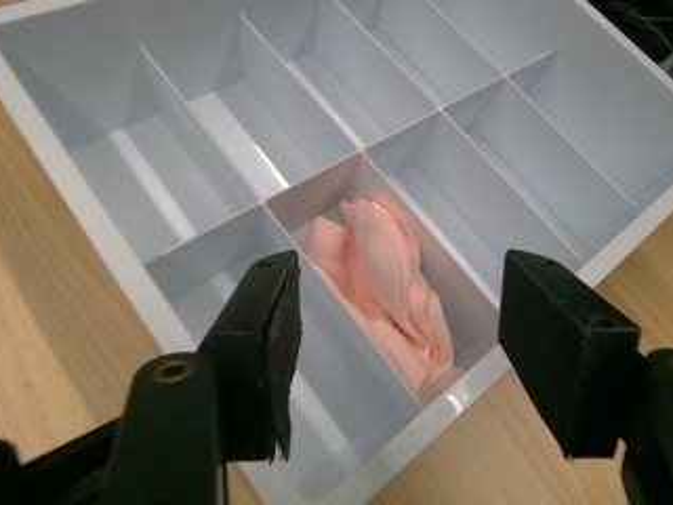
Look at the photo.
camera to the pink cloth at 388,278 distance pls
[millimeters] About 202 millimetres
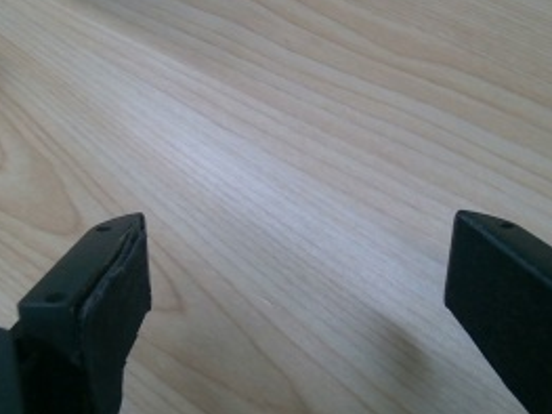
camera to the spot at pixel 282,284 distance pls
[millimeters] About 126 millimetres
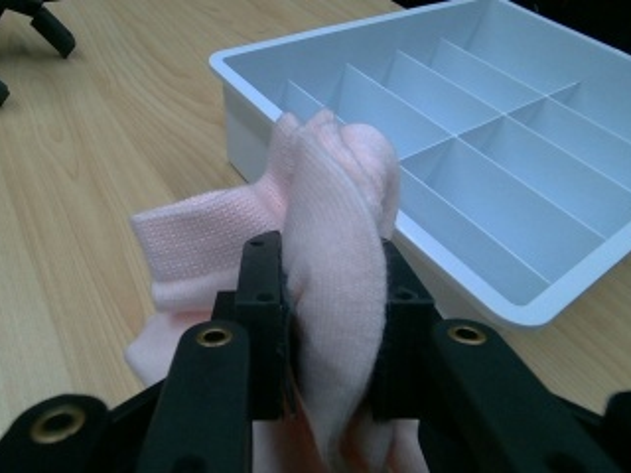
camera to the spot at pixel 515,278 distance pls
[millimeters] About 224 millimetres
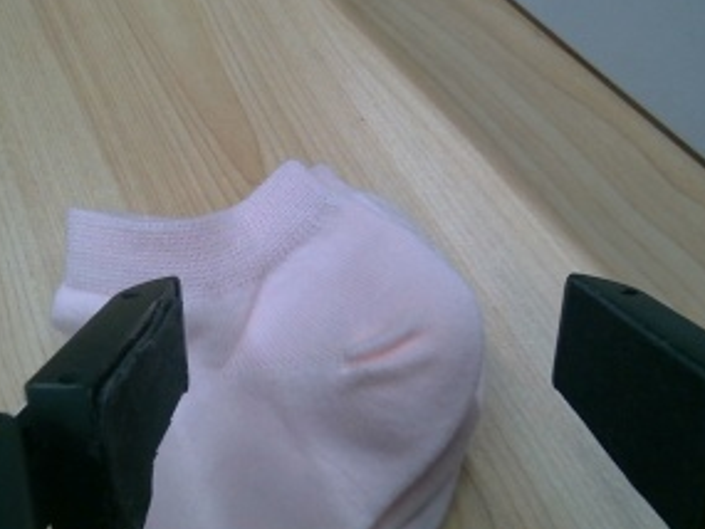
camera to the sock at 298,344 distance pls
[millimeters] About 127 millimetres
